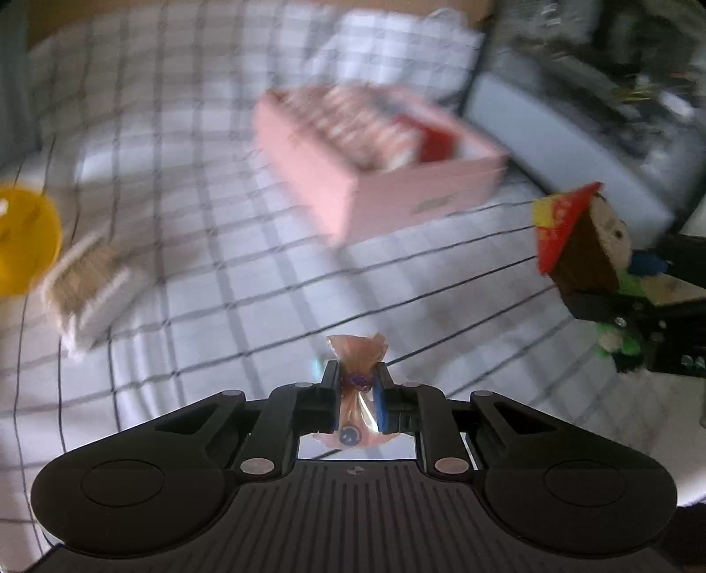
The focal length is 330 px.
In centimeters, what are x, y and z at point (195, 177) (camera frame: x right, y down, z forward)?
(-16.2, -11.8, 29.5)

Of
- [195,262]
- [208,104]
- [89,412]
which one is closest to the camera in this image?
[89,412]

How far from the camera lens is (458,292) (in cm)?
26.0

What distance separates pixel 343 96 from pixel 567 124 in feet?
0.858

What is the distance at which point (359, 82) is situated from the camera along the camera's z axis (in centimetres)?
38.7

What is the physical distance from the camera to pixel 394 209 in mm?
274

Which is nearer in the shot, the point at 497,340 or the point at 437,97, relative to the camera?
the point at 497,340

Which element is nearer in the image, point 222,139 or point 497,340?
point 497,340

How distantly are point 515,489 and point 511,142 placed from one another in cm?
44.8

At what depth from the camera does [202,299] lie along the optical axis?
0.691ft

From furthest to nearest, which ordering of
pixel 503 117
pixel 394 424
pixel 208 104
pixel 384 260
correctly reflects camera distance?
1. pixel 503 117
2. pixel 208 104
3. pixel 384 260
4. pixel 394 424

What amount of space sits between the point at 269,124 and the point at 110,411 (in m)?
0.294

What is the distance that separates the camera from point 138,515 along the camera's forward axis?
0.040m

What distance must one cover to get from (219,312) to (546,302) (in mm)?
277

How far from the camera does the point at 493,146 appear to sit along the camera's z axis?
1.011 ft

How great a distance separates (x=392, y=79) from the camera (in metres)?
0.394

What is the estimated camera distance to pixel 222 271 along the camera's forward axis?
0.228 m

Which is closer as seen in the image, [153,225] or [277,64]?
[153,225]

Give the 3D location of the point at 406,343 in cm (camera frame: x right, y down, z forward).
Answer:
(3.5, 3.3, 22.1)

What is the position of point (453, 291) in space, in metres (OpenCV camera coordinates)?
(0.079, -0.002, 0.259)

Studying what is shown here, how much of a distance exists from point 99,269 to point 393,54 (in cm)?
42.6

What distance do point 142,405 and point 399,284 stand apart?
19.8 centimetres

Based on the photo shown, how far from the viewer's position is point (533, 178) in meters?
0.366
